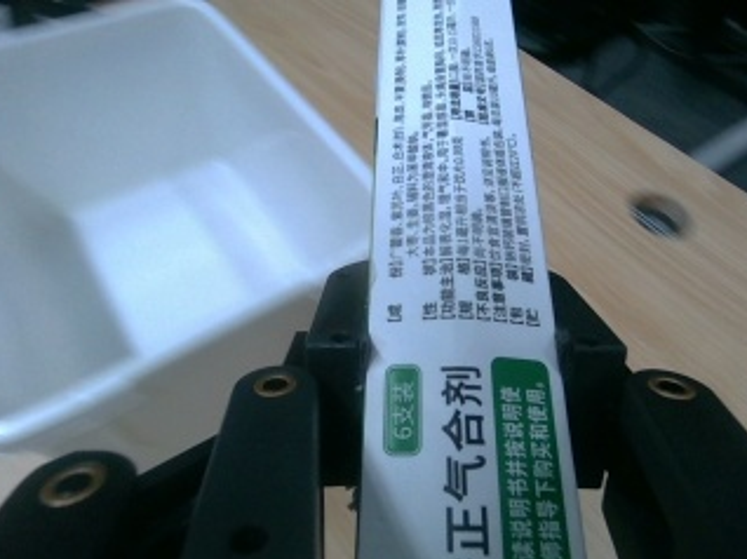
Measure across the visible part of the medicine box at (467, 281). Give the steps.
Real span ≈ 2.9 cm
Opposite edges: (369, 281), (548, 281)
Span in pixels = 548 − 369 = 179 px
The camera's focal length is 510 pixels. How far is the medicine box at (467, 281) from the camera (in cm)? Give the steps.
Depth = focal length × real span ÷ span in pixels = 510 × 2.9 ÷ 179 = 8.3 cm
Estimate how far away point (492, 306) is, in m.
0.08
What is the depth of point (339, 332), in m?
0.08
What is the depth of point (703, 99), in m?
1.56
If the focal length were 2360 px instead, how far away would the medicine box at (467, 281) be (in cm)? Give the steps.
Depth = focal length × real span ÷ span in pixels = 2360 × 2.9 ÷ 179 = 38.2 cm
